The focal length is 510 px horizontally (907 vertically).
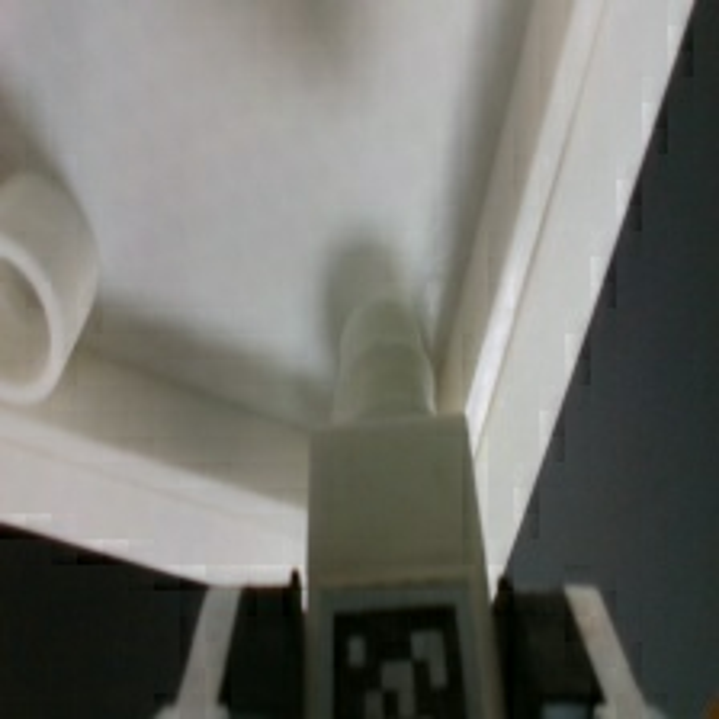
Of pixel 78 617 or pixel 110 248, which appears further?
pixel 78 617

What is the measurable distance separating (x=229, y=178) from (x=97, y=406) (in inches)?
2.39

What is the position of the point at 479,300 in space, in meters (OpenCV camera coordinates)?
(0.035, -0.009, 0.155)

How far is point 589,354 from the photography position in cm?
18.3

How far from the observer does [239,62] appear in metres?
0.15

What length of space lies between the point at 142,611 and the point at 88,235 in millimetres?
98

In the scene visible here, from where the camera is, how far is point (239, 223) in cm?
16.1

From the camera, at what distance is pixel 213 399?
0.18 m

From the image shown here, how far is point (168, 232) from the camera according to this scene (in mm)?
161

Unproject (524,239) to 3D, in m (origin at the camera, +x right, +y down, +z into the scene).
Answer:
(0.044, -0.018, 0.139)

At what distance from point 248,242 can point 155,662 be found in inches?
4.97

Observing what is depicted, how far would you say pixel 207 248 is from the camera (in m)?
0.16

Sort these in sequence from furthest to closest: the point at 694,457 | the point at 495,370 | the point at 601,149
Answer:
the point at 694,457 > the point at 495,370 > the point at 601,149

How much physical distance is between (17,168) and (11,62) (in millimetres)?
19

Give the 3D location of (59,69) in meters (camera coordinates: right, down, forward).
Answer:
(-0.087, -0.046, 0.145)

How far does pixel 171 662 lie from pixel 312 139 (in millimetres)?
150

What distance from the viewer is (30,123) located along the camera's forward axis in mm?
150

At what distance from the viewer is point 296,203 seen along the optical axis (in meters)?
0.16

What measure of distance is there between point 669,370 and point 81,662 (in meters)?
0.25

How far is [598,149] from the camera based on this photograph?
0.13 m

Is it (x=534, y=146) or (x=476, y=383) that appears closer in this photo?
(x=534, y=146)

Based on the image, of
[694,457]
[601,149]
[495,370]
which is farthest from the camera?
[694,457]

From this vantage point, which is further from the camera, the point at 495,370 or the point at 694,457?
the point at 694,457
